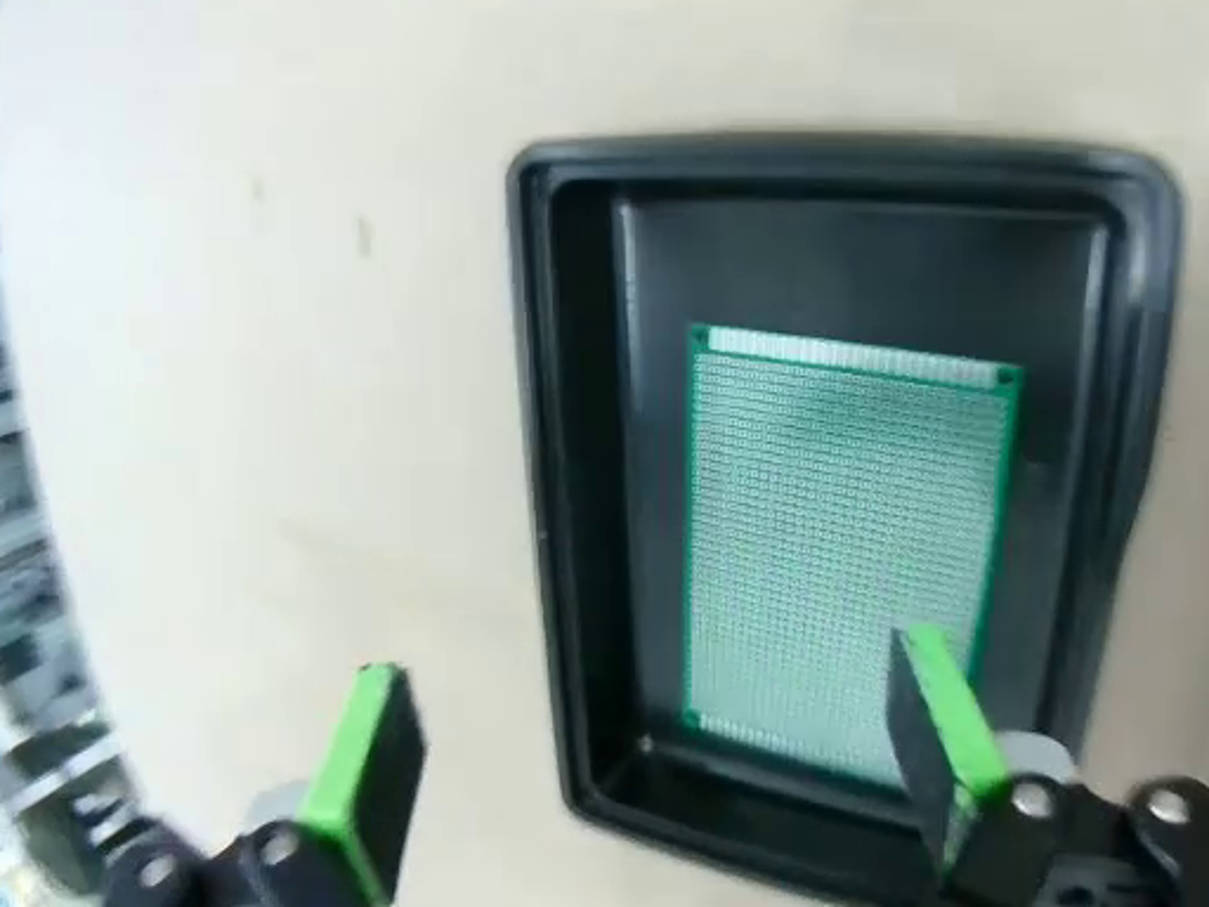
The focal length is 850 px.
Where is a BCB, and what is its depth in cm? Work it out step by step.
Pixel: (848, 534)
Opposite edges: (686, 539), (990, 580)
Size in pixels = √((990 - 686)² + (580 - 539)²) = 307 px
Real size ≈ 7.9 cm
Depth = focal length · real size / size in pixels = 850 · 7.9 / 307 = 21.9 cm
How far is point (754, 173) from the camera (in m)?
0.16
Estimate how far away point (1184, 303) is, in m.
0.16
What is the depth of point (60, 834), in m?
1.76
